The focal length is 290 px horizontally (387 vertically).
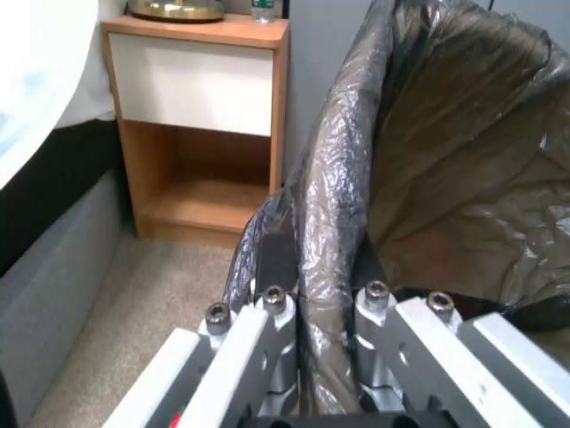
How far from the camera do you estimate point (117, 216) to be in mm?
768

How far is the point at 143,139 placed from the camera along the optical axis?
2.565 feet

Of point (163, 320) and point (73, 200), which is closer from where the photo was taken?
point (73, 200)

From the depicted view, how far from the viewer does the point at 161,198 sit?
864 millimetres

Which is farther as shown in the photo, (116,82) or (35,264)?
(116,82)

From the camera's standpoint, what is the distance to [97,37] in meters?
0.588

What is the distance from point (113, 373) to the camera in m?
0.559

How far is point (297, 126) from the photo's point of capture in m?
0.995

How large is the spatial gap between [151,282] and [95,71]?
1.236ft

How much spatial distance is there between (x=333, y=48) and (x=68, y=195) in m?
0.736

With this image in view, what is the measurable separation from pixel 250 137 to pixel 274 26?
327 millimetres

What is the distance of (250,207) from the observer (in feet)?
2.888

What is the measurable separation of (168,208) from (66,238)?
12.65 inches

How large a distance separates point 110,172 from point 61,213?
17.9cm

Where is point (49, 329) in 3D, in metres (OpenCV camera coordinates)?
(-0.409, 0.148, 0.498)

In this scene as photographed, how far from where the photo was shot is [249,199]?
909 millimetres

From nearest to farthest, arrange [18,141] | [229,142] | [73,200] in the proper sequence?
1. [18,141]
2. [73,200]
3. [229,142]

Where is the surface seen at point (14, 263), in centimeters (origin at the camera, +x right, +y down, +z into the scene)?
(-42.2, 5.6, 44.8)

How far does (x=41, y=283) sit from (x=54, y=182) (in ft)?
0.454

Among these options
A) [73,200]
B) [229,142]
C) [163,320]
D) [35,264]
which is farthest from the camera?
[229,142]

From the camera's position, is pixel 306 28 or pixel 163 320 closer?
pixel 163 320

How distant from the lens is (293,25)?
85.5cm

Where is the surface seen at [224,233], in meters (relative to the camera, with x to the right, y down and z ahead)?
(-0.172, 0.037, 0.831)
